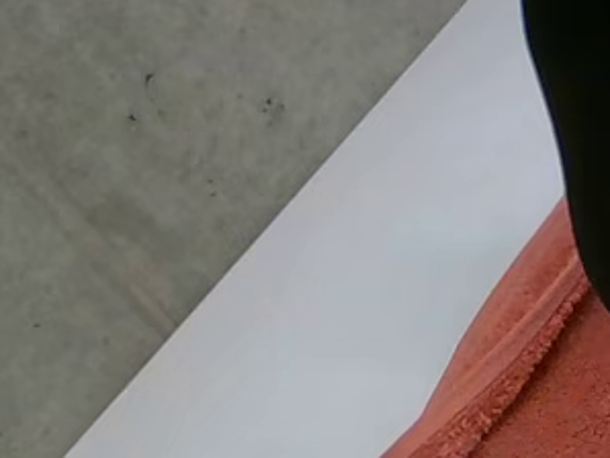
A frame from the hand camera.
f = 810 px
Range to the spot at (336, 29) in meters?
0.785 m
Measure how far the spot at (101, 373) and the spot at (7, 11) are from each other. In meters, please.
0.299 m
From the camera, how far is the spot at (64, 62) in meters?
0.634 m
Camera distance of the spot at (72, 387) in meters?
0.616 m
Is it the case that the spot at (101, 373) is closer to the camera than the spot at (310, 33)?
Yes
